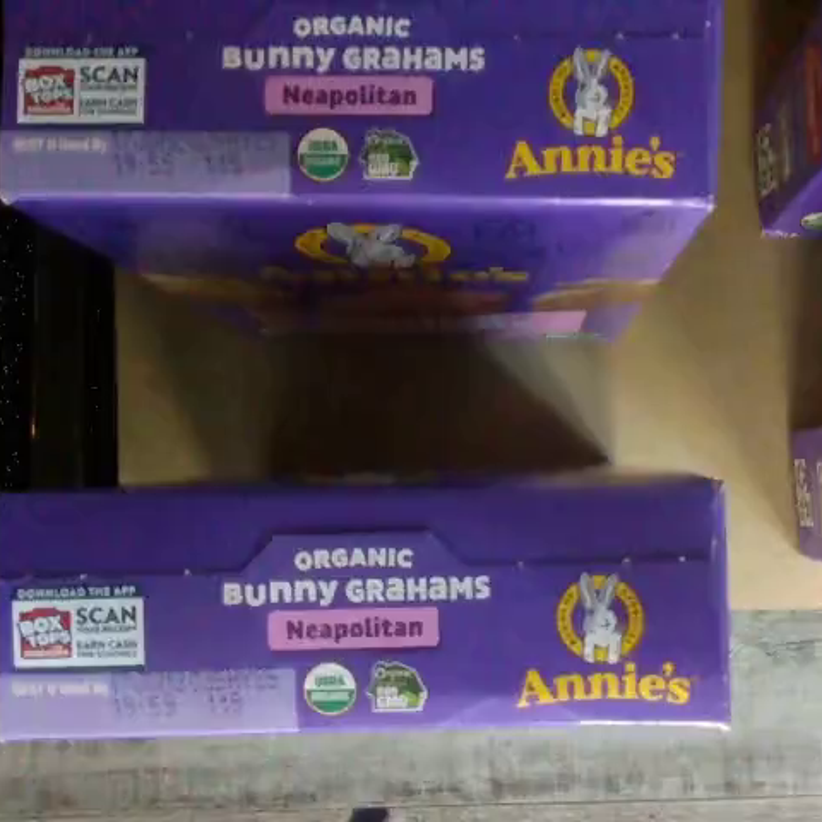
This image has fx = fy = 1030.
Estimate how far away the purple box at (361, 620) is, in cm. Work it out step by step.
Actual size ≈ 4.4 cm
Edges: (359, 486), (363, 729)
Apparent size = √((363 - 359)² + (729 - 486)²) = 243 px
Distance from the camera = focal length × actual size / apparent size = 1030 × 4.4 / 243 = 18.7 cm
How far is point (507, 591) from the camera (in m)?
0.188
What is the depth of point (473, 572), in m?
0.189
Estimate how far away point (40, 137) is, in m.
0.197
